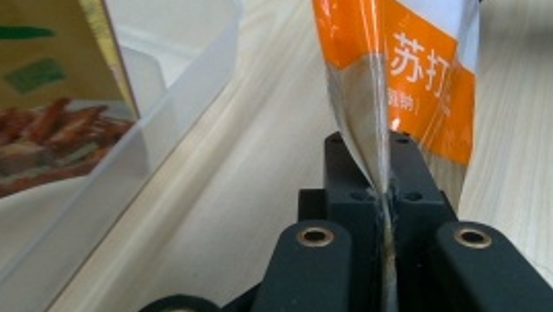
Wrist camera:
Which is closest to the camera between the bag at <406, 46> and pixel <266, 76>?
the bag at <406, 46>

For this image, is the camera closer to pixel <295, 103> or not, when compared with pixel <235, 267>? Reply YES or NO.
NO

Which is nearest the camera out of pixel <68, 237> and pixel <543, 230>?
pixel <68, 237>

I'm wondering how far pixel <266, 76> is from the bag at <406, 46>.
188 mm

